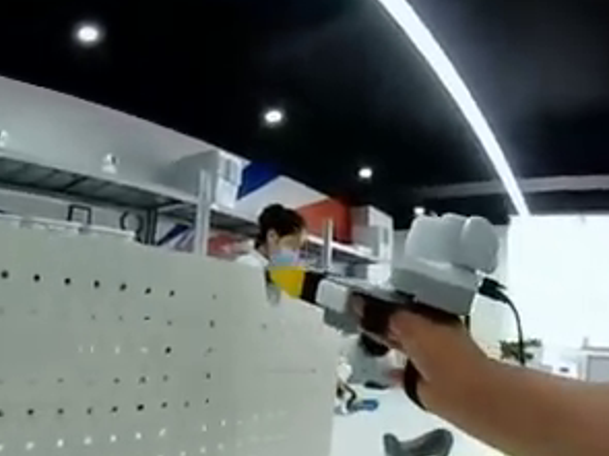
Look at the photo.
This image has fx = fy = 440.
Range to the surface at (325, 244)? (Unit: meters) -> Approximately 3.868 m.
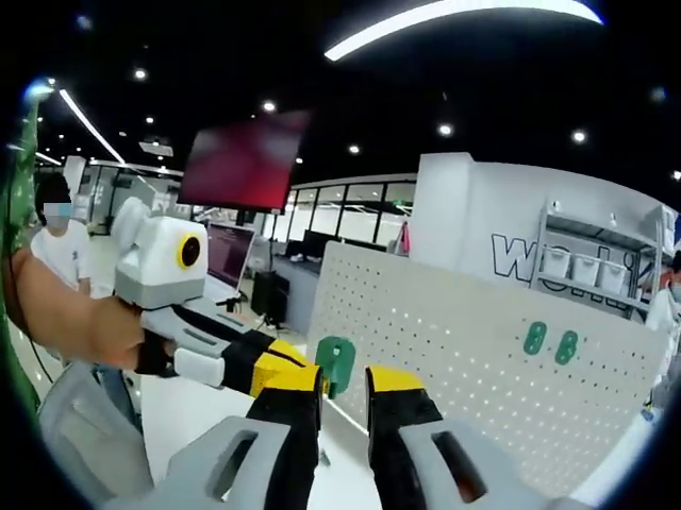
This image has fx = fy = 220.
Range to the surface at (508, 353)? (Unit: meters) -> Approximately 0.221 m.
